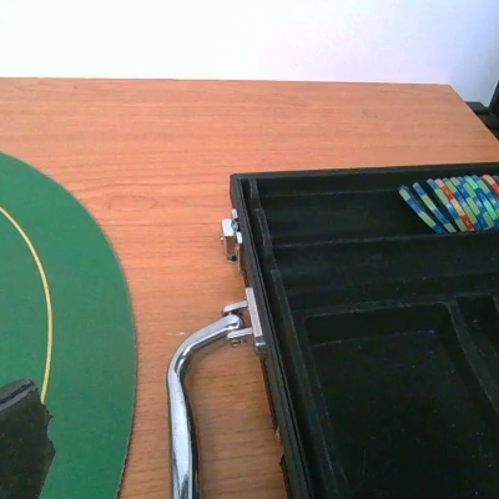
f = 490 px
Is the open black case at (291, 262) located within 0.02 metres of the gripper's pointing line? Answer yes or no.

No

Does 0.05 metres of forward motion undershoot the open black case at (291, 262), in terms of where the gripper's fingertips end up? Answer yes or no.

Yes

